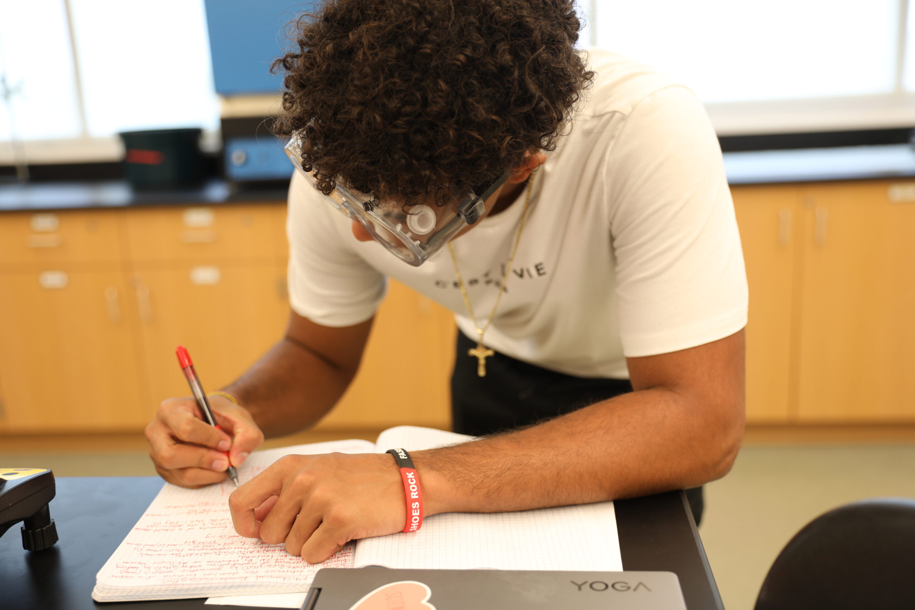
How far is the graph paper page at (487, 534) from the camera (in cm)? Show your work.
Edges: (357, 541), (619, 541)
Actual size: about 25.2 cm
Size in pixels = 619 - 357 = 262 px
Focal length: about 730 px
Distance = focal length * actual size / size in pixels = 730 * 25.2 / 262 = 70.2 cm
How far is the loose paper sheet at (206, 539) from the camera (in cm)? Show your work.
Edges: (97, 572), (353, 556)
Actual size: about 24.6 cm
Size in pixels = sqrt((353 - 97)^2 + (572 - 556)^2) = 256 px
Distance = focal length * actual size / size in pixels = 730 * 24.6 / 256 = 70.1 cm
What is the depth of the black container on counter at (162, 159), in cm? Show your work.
Edges: (124, 160), (203, 160)
Actual size: about 30.6 cm
Size in pixels = 203 - 124 = 79 px
Distance = focal length * actual size / size in pixels = 730 * 30.6 / 79 = 282.8 cm
